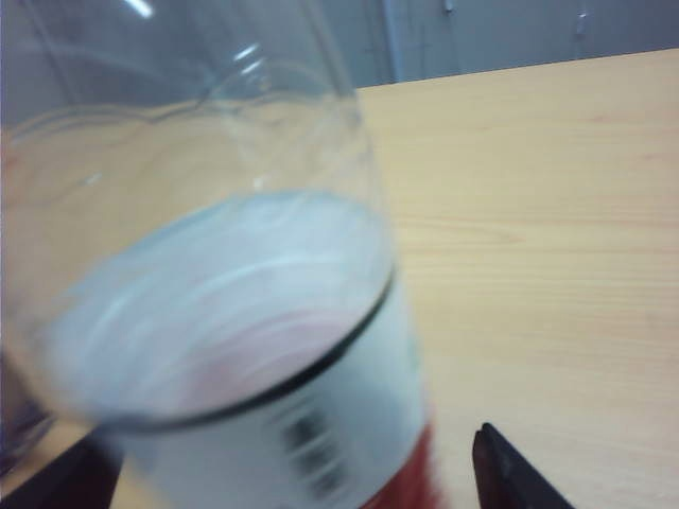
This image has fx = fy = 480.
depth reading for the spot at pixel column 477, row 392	0.210 m
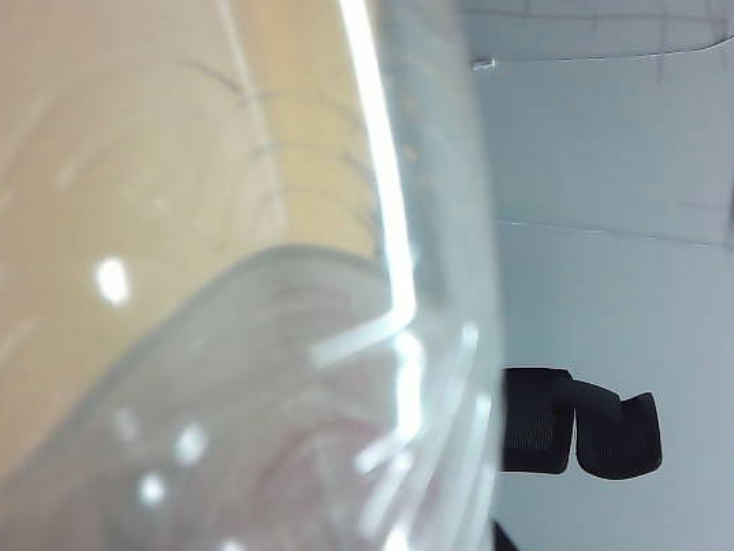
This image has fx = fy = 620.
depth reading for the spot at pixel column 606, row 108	1.502 m
